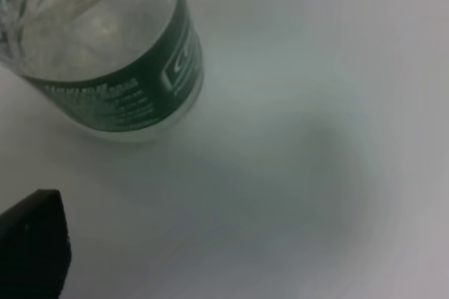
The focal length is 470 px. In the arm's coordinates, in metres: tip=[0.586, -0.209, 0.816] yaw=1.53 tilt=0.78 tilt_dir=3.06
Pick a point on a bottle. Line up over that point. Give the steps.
Bottle: pixel (135, 58)
Spot straight below the gripper: (257, 258)
Gap right in the image: about -0.033 m
Gap up in the image: about 0.041 m
Image right, in the arm's axes = (cos(yaw), sin(yaw)) = (cos(1.53), sin(1.53)) = (0.041, 0.999)
Image up, in the arm's axes = (-sin(yaw), cos(yaw)) = (-0.999, 0.041)
Move = gap right * image right + gap up * image up = -0.033 * (0.041, 0.999) + 0.041 * (-0.999, 0.041) = (-0.042, -0.031) m
New position = tip + move = (0.586, -0.209) + (-0.042, -0.031) = (0.544, -0.240) m
Distance to move = sqrt((-0.042)^2 + (-0.031)^2) = 0.052 m
Lined up to begin with (within 0.02 m)? 0.052 >= 0.02, so no
